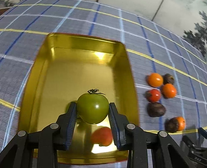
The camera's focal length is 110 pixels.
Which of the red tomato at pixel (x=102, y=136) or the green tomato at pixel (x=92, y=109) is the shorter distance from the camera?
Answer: The green tomato
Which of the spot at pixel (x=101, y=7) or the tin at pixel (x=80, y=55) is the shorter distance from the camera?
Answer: The tin at pixel (x=80, y=55)
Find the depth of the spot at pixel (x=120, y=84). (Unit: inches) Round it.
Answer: 9 in
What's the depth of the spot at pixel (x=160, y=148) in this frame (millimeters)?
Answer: 59 mm
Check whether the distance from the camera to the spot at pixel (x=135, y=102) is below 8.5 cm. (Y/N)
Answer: N
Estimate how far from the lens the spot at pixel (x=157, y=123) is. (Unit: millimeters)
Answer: 219 mm
